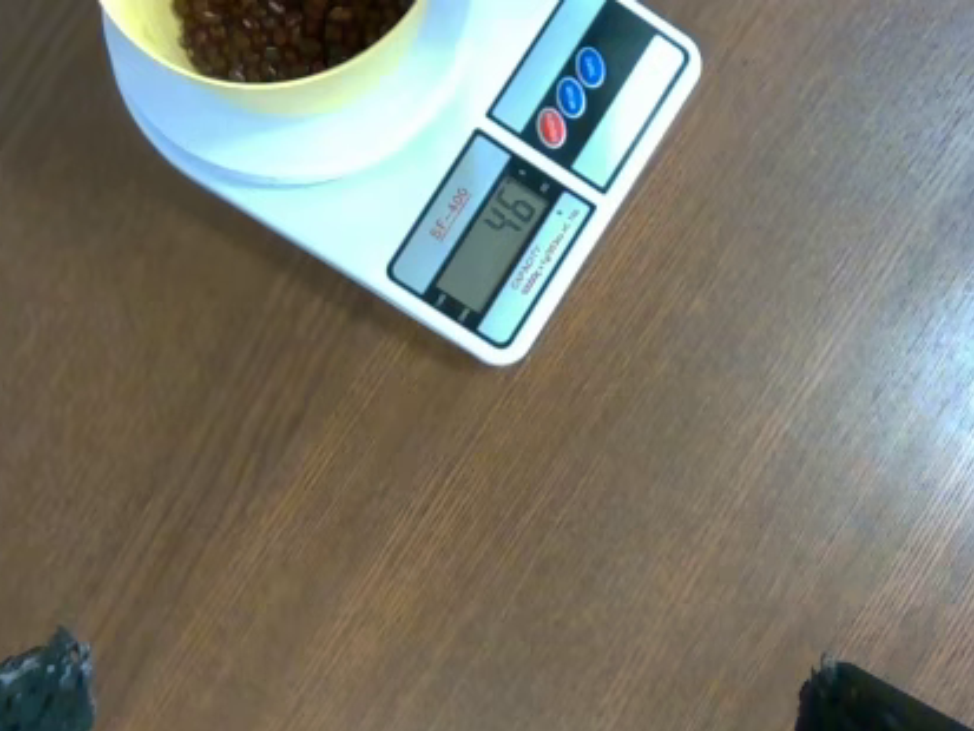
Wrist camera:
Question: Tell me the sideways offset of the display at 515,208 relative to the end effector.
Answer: Estimate: 2.3 centimetres to the right.

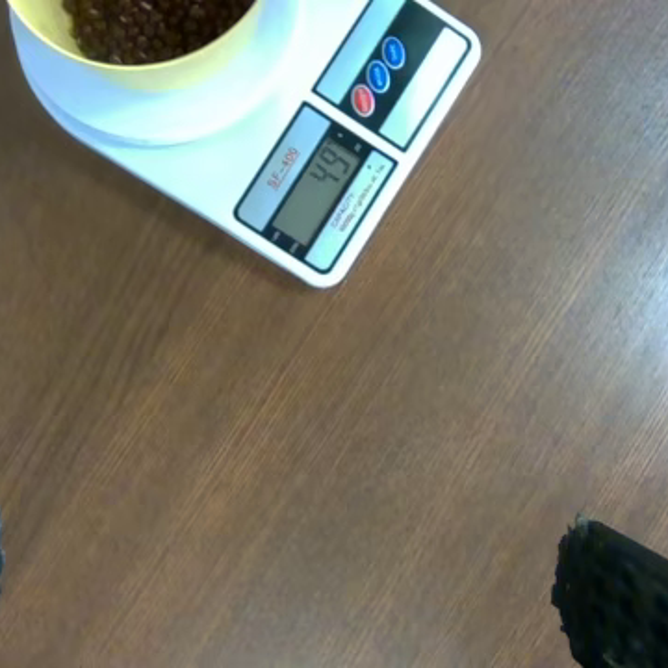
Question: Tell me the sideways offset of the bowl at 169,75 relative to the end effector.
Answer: Estimate: 4.9 centimetres to the left.

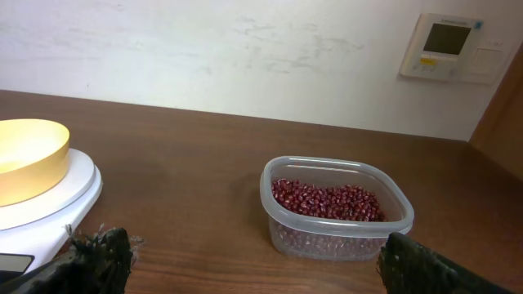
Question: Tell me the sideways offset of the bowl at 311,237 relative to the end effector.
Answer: Estimate: 5.2 centimetres to the right.

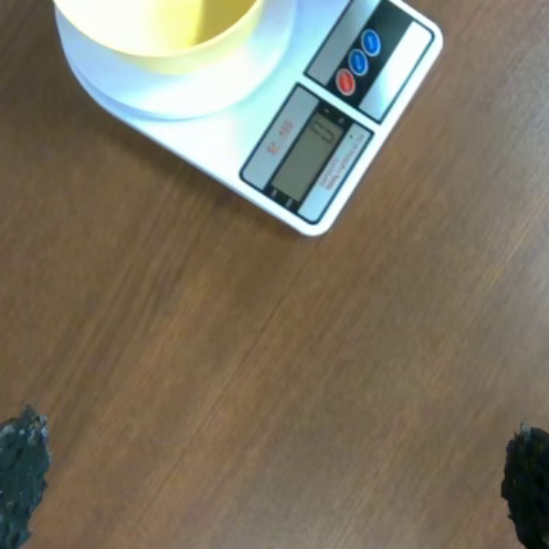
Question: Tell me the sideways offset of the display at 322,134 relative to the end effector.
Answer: Estimate: 2.3 centimetres to the right.

